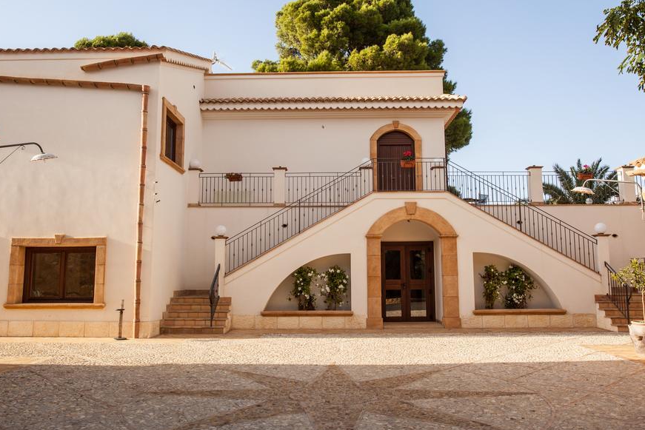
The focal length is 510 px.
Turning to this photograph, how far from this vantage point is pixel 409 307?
44.4 ft

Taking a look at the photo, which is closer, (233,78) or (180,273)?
(180,273)

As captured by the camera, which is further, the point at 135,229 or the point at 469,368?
the point at 135,229

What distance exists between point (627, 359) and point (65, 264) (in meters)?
10.9

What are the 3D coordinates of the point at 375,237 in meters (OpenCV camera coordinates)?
(1.27, 0.55, 12.41)

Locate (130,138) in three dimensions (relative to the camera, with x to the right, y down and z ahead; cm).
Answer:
(-417, -168, 1116)

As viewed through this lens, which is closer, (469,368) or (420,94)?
(469,368)

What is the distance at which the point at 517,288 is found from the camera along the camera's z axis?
1285cm

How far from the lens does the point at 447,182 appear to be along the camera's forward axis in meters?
13.9

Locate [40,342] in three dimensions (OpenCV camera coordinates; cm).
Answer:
(-549, 248, 1010)

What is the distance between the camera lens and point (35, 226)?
1100 centimetres

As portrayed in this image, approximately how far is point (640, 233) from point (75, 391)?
547 inches

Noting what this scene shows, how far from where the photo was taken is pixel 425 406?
17.4 feet

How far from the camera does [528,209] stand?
549 inches

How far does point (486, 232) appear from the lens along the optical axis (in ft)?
41.0

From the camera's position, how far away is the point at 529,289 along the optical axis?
1293cm

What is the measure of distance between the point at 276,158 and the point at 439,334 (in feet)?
22.8

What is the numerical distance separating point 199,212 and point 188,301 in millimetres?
2785

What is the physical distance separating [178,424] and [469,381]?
3.61m

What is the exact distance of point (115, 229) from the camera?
1094 cm

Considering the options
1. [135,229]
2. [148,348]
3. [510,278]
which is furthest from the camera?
[510,278]

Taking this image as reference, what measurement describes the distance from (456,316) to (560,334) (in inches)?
89.3

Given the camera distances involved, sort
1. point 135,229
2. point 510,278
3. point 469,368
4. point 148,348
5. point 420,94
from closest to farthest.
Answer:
point 469,368
point 148,348
point 135,229
point 510,278
point 420,94
